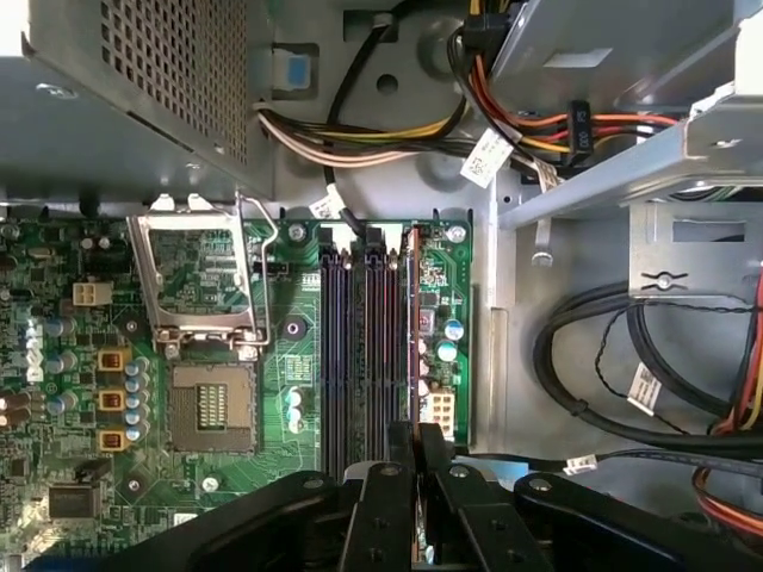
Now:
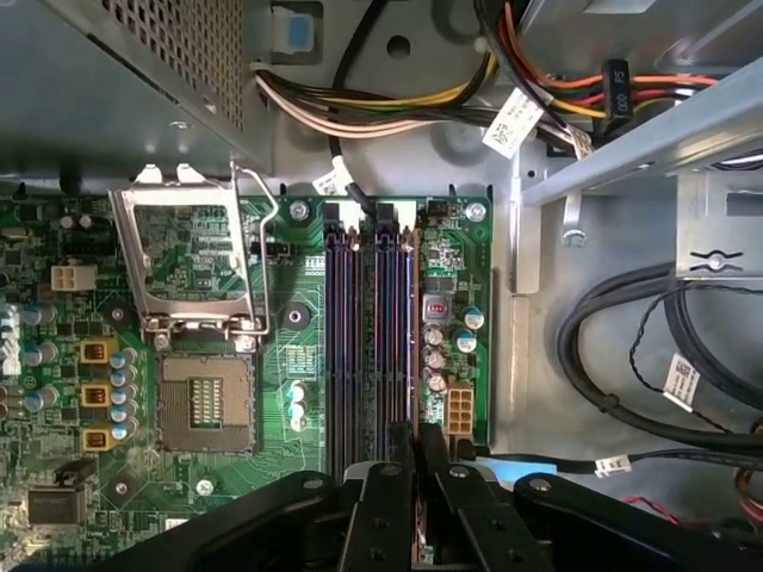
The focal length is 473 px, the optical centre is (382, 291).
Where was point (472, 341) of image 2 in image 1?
[453, 351]
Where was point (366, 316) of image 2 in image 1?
[357, 328]
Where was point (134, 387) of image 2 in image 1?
[146, 393]
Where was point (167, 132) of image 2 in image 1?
[180, 169]
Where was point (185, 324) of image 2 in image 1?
[193, 336]
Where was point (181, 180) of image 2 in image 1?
[191, 208]
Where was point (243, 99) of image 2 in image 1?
[247, 136]
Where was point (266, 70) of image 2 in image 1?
[267, 109]
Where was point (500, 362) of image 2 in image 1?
[480, 370]
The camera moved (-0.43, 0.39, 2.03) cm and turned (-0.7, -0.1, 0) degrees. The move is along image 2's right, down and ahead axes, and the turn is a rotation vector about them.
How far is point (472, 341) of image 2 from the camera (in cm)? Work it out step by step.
In image 1: (453, 351)
Lens distortion: small
With the camera's turn undone = (453, 351) rotated by (0.7, 0.1, 0) degrees = (454, 345)
Disparity in x = 454 - 472 = -18 px
Pixels from centre = 454 - 382 = 72 px
Depth = (focal length * move right - pixels from centre * move ahead) / disparity = (473 * (-0.43) - 72 * 2.03) / (-18) = (-203.39 - 146.16) / (-18) = -349.55 / (-18) = 19.4 cm
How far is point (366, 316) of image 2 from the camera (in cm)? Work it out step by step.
In image 1: (357, 328)
Lens distortion: small
With the camera's turn undone = (357, 328) rotated by (0.7, 0.1, 0) degrees = (358, 322)
Disparity in x = 358 - 366 = -8 px, too small to triangulate
Estimated depth: about 19.0 cm
